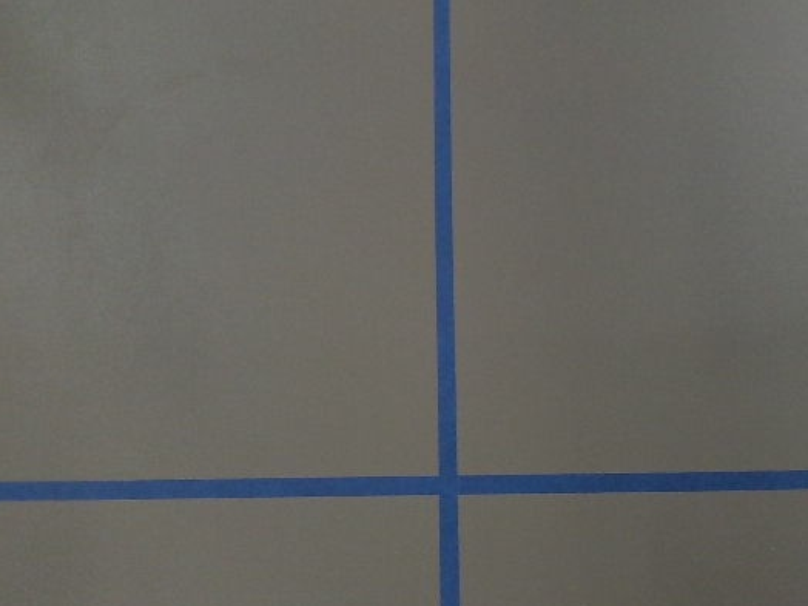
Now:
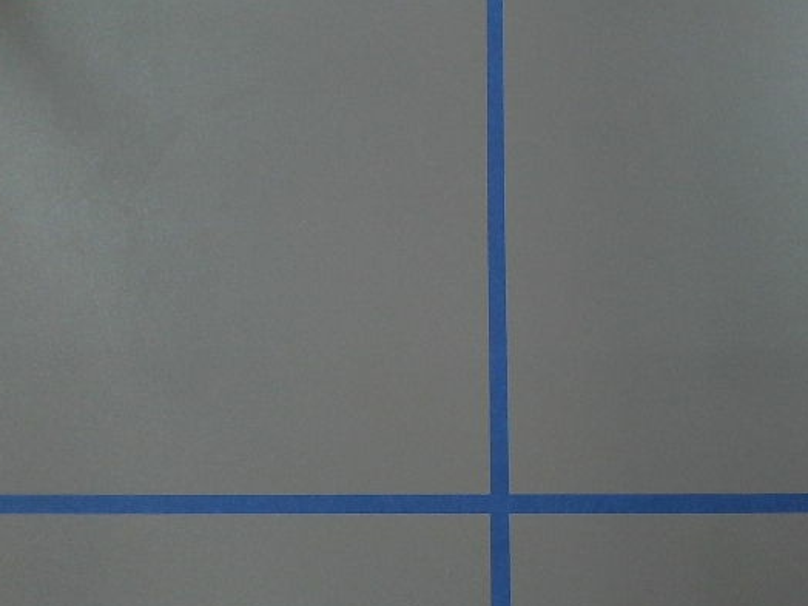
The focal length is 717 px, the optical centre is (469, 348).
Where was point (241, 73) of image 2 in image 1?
[186, 55]
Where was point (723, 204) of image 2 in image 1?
[673, 183]
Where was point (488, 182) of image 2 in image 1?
[436, 163]
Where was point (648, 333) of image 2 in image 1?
[597, 313]
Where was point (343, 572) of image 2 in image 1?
[290, 557]
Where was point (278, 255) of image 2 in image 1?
[224, 238]
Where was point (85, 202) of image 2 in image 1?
[27, 187]
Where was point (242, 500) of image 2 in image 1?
[188, 486]
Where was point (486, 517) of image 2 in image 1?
[435, 498]
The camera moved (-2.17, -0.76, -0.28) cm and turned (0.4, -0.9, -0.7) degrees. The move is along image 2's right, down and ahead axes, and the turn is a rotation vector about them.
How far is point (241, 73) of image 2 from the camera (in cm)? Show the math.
In image 1: (186, 55)
Lens distortion: small
Without the rotation = (186, 55) rotated by (-0.4, 0.9, 0.7) degrees = (203, 59)
Parallax in x = 203 - 241 = -38 px
Pixels from centre = 203 - 469 = -266 px
Depth = (focal length · move right - pixels from centre · move ahead) / parallax = (717 · (-2.17) - (-266) · (-0.28)) / (-38) = (-1555.89 - 74.48) / (-38) = -1630.37 / (-38) = 42.9 cm
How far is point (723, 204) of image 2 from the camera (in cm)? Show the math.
In image 1: (673, 183)
Lens distortion: small
Without the rotation = (673, 183) rotated by (-0.4, 0.9, 0.7) degrees = (687, 190)
Parallax in x = 687 - 723 = -36 px
Pixels from centre = 687 - 469 = 218 px
Depth = (focal length · move right - pixels from centre · move ahead) / parallax = (717 · (-2.17) - 218 · (-0.28)) / (-36) = (-1555.89 - (-61.04)) / (-36) = -1494.85 / (-36) = 41.5 cm
